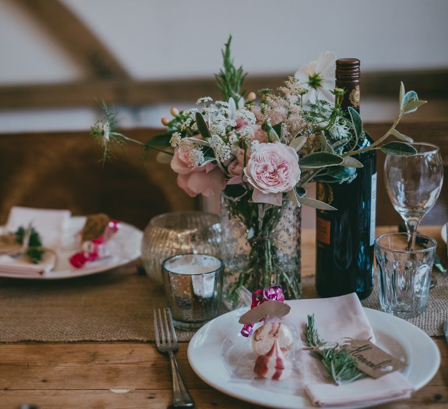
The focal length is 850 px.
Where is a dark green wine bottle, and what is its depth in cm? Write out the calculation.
Position in the image: (350, 212)
Edge pixels: (343, 293), (356, 58)
Size in the image = sqrt((356 - 343)^2 + (293 - 58)^2) = 235 px
Actual size: about 29.4 cm
Depth = focal length * actual size / size in the image = 850 * 29.4 / 235 = 106.3 cm
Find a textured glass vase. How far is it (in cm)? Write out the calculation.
Position in the image: (260, 247)
Edge pixels: (255, 204), (265, 287)
Size in the image = sqrt((265 - 255)^2 + (287 - 204)^2) = 84 px
Actual size: about 10.6 cm
Depth = focal length * actual size / size in the image = 850 * 10.6 / 84 = 107.3 cm
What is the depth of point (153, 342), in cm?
101.7
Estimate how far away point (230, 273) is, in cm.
109.7
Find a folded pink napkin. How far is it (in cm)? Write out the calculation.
Position in the image: (338, 329)
Edge pixels: (310, 300), (371, 404)
Size in the image = sqrt((371 - 310)^2 + (404 - 300)^2) = 121 px
Actual size: about 13.1 cm
Depth = focal length * actual size / size in the image = 850 * 13.1 / 121 = 92.0 cm
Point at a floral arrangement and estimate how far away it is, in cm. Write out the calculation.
Position in the image: (266, 146)
Edge pixels: (105, 158), (422, 102)
Size in the image = sqrt((422 - 105)^2 + (158 - 102)^2) = 322 px
Actual size: about 38.1 cm
Depth = focal length * actual size / size in the image = 850 * 38.1 / 322 = 100.6 cm
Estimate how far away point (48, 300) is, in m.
1.159
